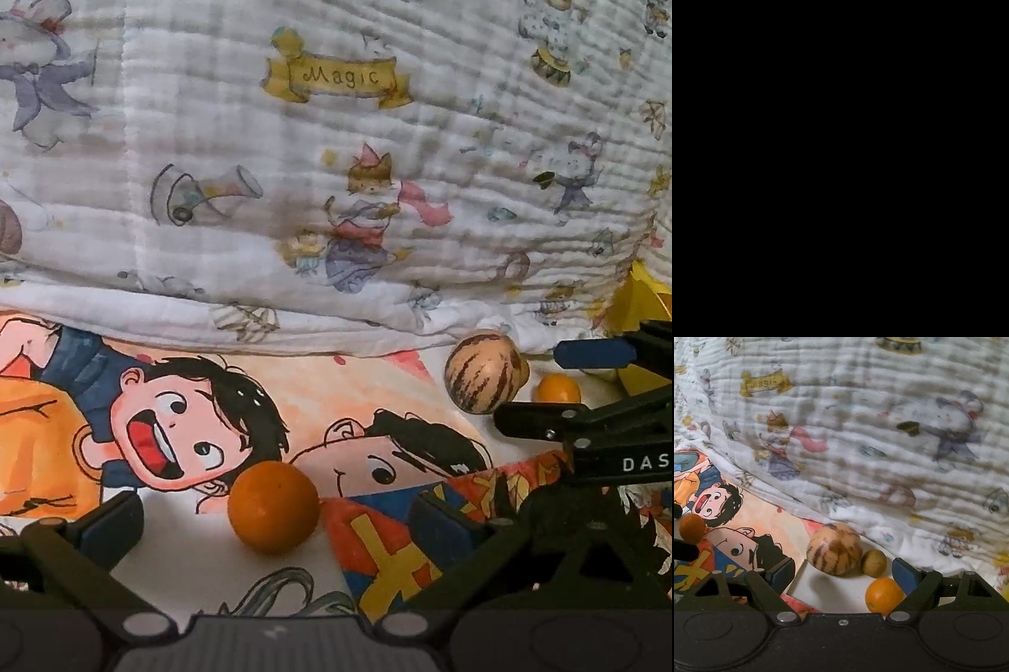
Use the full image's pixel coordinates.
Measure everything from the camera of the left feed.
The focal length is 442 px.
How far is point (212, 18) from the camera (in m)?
0.121
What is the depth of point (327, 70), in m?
0.147
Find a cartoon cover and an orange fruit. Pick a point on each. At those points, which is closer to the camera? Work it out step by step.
Cartoon cover: pixel (34, 406), depth ≈ 16.9 cm
Orange fruit: pixel (273, 507), depth ≈ 14.8 cm
Comparison: 14.8 < 16.9
Closer to the camera: orange fruit
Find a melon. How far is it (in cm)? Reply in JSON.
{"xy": [480, 372], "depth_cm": 23.2}
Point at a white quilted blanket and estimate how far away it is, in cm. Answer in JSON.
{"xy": [272, 156], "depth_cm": 16.8}
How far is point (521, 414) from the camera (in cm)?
19.4
